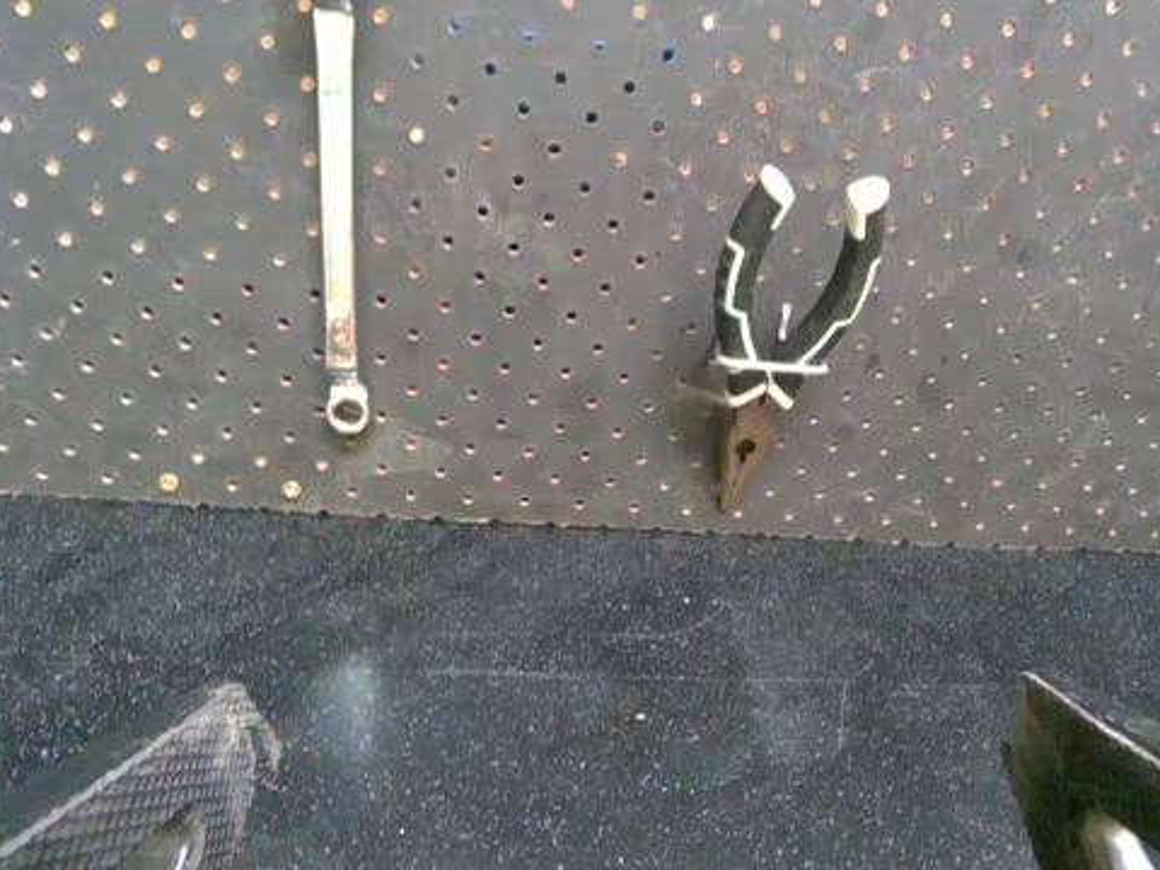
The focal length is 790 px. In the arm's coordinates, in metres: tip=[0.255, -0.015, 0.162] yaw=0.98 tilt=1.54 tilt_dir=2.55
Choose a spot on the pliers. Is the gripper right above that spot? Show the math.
Pliers: at (747, 445)
Spot straight below the gripper: below the picture
Error right in the picture ≈ 0.059 m
Error up in the picture ≈ 0.249 m
Picture right, in the arm's axes = (cos(yaw), sin(yaw)) = (cos(0.98), sin(0.98)) = (0.557, 0.830)
Picture up, in the arm's axes = (-sin(yaw), cos(yaw)) = (-0.830, 0.557)
Move = error right * picture right + error up * picture up = 0.059 * (0.557, 0.830) + 0.249 * (-0.830, 0.557) = (-0.174, 0.188) m
Goal = tip + move = (0.255, -0.015) + (-0.174, 0.188) = (0.081, 0.173) m
Length of the move = sqrt((-0.174)^2 + 0.188^2) = 0.256 m
Lined up (within 0.02 m)? 0.256 >= 0.02, so no
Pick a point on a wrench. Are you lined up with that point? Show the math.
Wrench: at (339, 218)
Spot straight below the gripper: below the picture
Error right in the picture ≈ -0.119 m
Error up in the picture ≈ 0.225 m
Picture right, in the arm's axes = (cos(yaw), sin(yaw)) = (cos(0.98), sin(0.98)) = (0.557, 0.830)
Picture up, in the arm's axes = (-sin(yaw), cos(yaw)) = (-0.830, 0.557)
Move = error right * picture right + error up * picture up = -0.119 * (0.557, 0.830) + 0.225 * (-0.830, 0.557) = (-0.253, 0.027) m
Goal = tip + move = (0.255, -0.015) + (-0.253, 0.027) = (0.002, 0.012) m
Length of the move = sqrt((-0.253)^2 + 0.027^2) = 0.254 m
Lined up (within 0.02 m)? 0.254 >= 0.02, so no
